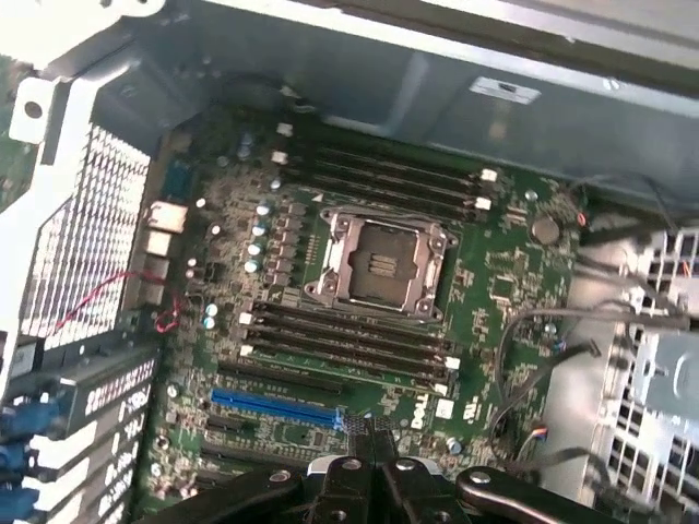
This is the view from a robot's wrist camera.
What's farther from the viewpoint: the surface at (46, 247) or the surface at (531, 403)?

The surface at (531, 403).

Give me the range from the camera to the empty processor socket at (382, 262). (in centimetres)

31.6 centimetres.

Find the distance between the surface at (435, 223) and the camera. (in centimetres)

31.4 centimetres.

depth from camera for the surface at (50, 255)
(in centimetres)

19.3 centimetres.

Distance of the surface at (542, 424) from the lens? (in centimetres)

31.5 centimetres.

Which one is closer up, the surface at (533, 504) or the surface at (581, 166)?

The surface at (533, 504).

